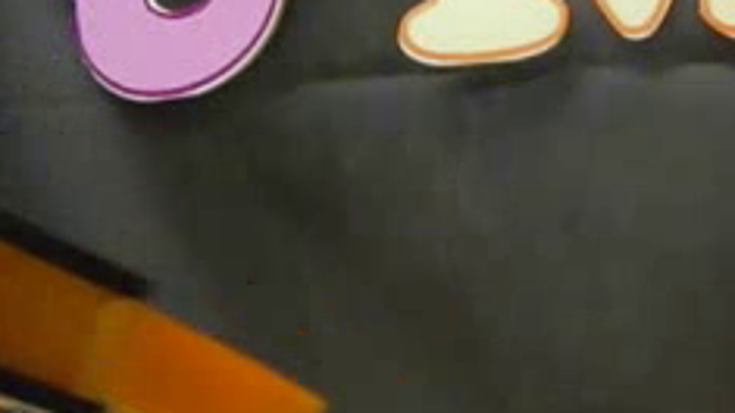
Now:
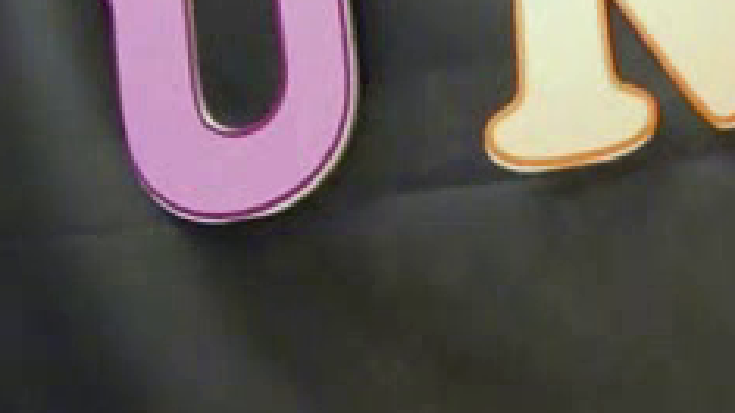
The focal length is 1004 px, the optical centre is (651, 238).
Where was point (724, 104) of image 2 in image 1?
[634, 16]
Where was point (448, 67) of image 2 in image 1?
out of view
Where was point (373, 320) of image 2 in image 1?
[278, 203]
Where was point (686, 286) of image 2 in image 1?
[578, 190]
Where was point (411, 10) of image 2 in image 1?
out of view
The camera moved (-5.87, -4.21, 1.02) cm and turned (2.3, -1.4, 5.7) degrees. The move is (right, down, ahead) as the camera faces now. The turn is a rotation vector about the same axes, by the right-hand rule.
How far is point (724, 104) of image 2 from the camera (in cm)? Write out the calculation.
Same point in image 1: (634, 16)
Lens distortion: too large to triangulate
Depth by eye ≈ 67.8 cm
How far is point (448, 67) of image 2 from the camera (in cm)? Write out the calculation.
Same point in image 1: out of view, so can't triangulate
Depth by eye ≈ 71.1 cm
